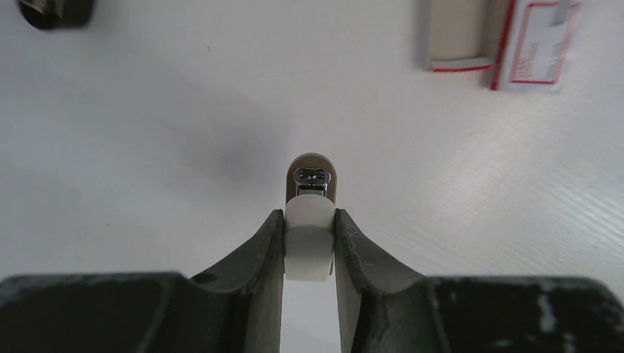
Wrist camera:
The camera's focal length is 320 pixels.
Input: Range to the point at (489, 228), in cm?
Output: 23.8 cm.
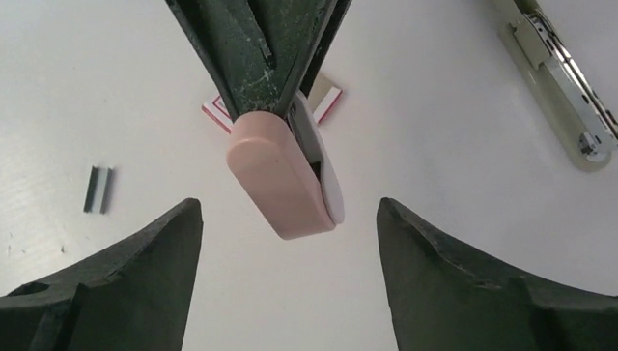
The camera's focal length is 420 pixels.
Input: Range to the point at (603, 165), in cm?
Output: 37.4 cm.
